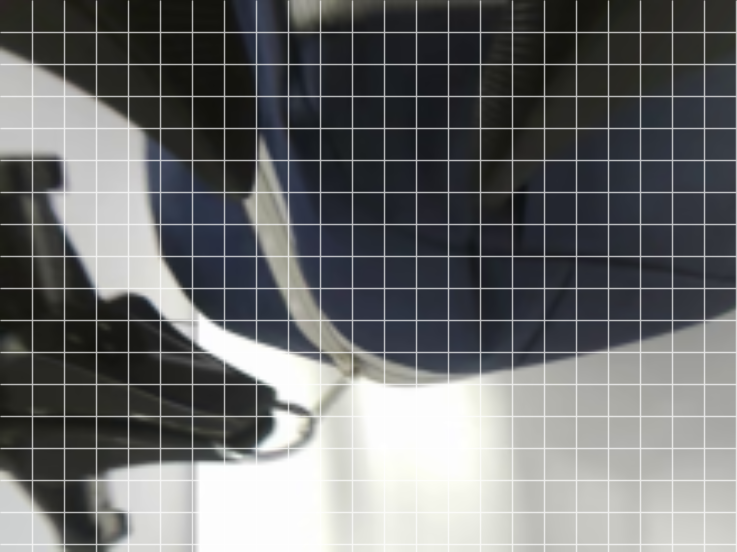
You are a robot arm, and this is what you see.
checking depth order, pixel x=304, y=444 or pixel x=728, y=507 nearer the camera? Pixel x=728, y=507
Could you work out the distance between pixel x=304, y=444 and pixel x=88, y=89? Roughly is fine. Roughly 444 millimetres
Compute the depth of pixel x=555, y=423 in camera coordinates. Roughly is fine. Roughly 309 millimetres
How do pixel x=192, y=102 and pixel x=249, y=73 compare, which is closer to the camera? Pixel x=192, y=102
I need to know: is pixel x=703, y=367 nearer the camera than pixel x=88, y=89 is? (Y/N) N
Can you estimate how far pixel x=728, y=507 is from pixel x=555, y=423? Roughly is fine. Roughly 90 millimetres
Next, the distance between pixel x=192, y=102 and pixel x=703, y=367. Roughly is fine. Roughly 246 millimetres
